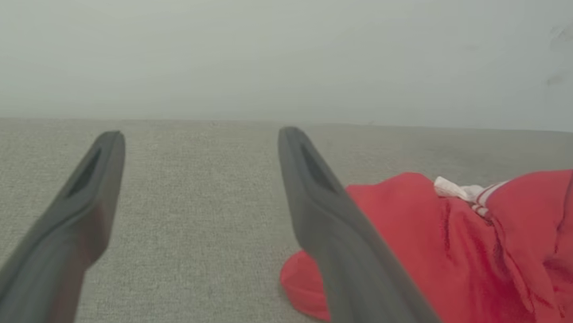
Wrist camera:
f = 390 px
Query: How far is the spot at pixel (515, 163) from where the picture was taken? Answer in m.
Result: 0.505 meters
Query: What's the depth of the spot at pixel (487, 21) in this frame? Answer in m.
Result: 0.698 meters
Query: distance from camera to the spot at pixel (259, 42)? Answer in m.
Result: 0.611 meters
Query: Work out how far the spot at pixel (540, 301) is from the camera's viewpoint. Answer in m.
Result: 0.233 meters
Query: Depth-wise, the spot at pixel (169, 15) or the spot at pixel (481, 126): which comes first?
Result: the spot at pixel (169, 15)
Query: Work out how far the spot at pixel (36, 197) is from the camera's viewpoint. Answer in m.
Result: 0.304 meters
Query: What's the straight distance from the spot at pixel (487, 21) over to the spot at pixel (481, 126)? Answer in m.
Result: 0.216 meters
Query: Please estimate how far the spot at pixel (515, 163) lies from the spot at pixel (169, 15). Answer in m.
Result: 0.495 meters
